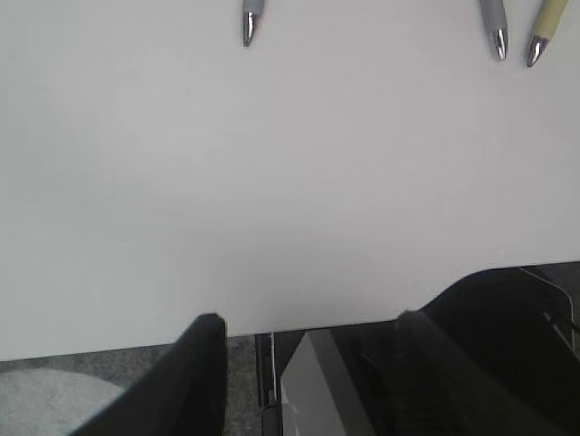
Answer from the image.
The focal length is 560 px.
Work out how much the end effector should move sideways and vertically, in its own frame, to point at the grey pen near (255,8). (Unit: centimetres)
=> 2.7 centimetres to the left / 6.4 centimetres up.
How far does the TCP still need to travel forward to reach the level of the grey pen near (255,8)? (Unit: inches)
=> Roughly 8.2 inches.
